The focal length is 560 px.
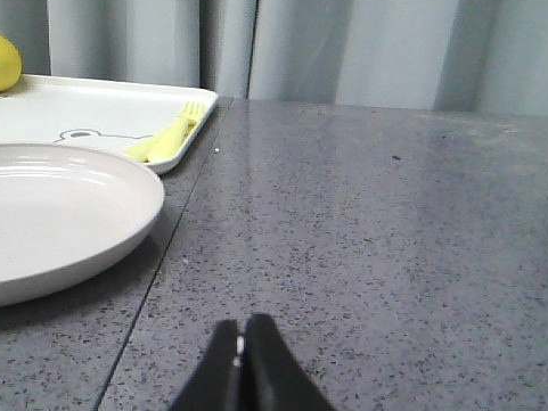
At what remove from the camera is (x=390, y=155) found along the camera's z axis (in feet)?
1.721

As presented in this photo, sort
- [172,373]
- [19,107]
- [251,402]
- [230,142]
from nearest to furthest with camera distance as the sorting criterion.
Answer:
1. [251,402]
2. [172,373]
3. [230,142]
4. [19,107]

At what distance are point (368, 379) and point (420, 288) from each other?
8.7 centimetres

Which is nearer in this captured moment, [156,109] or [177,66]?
[156,109]

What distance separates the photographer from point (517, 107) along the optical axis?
712 mm

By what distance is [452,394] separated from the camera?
23.9cm

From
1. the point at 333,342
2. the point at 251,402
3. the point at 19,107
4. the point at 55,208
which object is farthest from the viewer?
the point at 19,107

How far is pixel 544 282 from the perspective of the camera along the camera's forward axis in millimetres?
329

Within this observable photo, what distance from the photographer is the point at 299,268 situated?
0.323 metres

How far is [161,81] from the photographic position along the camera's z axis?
2.280 ft

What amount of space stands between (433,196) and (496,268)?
107mm

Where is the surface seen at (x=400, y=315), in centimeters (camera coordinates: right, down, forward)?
(6.3, 5.6, 28.8)

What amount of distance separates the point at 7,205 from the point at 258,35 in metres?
0.403

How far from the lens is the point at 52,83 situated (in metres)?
0.657

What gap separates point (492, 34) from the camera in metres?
0.689

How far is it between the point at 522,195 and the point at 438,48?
0.283 metres

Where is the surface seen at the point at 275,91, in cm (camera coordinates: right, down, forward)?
(0.1, -14.2, 70.0)

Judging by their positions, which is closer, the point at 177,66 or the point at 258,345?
the point at 258,345

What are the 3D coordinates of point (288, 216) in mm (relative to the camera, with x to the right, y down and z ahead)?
(10, 8, 387)

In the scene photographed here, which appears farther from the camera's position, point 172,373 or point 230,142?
point 230,142

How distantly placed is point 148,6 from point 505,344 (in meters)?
0.553

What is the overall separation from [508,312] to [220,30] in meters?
0.498

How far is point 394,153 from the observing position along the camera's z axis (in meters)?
0.529
